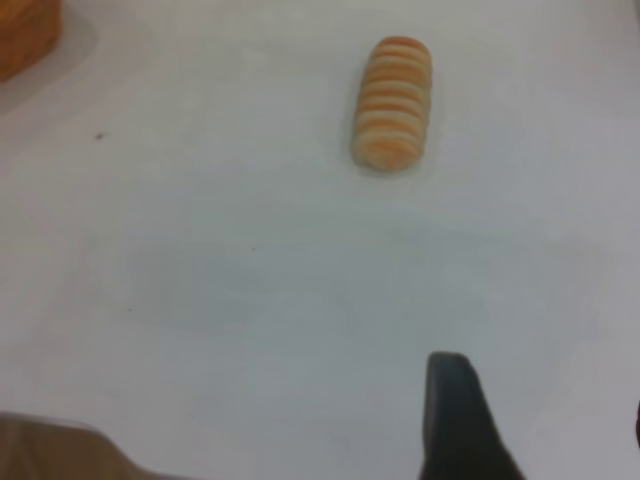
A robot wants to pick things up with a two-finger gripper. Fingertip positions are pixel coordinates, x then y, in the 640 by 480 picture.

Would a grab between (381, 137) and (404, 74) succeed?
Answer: No

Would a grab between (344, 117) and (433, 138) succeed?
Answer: Yes

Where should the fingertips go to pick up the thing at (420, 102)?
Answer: [[345, 101], [438, 117]]

